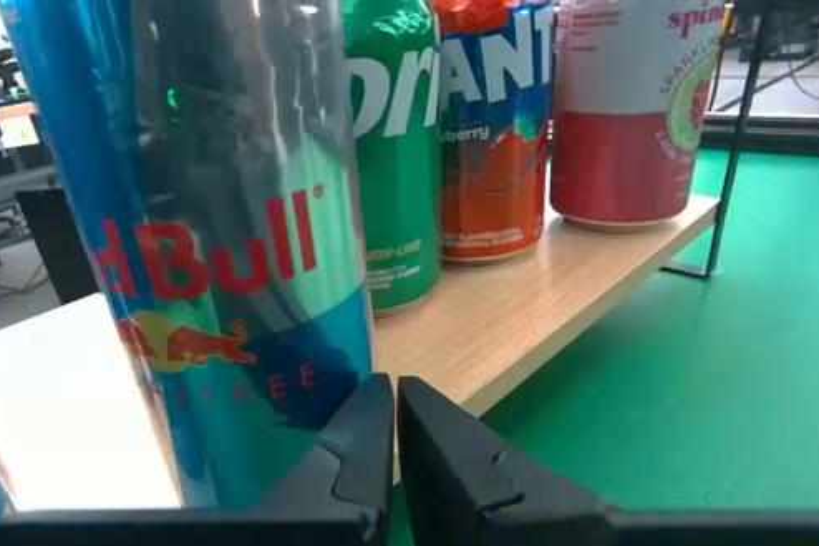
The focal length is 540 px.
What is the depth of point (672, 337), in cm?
25.9
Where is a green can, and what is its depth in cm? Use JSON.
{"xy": [390, 25], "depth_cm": 16.6}
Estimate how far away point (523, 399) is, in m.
0.233
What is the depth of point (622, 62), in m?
0.221
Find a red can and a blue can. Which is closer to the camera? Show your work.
Red can: pixel (635, 43), depth ≈ 21.6 cm
Blue can: pixel (191, 90), depth ≈ 8.4 cm
Compare the depths: 8.4 < 21.6
Closer to the camera: blue can
